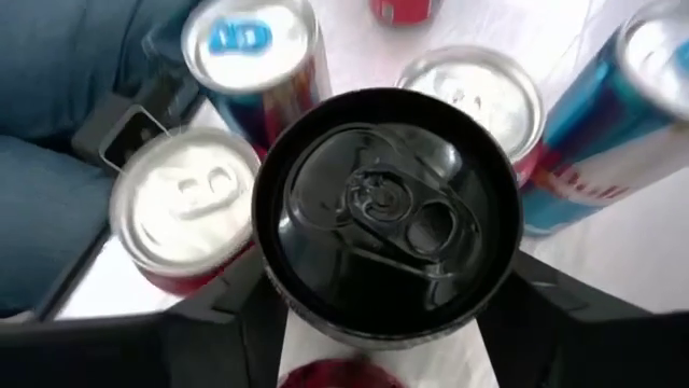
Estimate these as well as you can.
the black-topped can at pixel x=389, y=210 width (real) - 2.3 in
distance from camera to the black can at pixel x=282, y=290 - 3.0 in
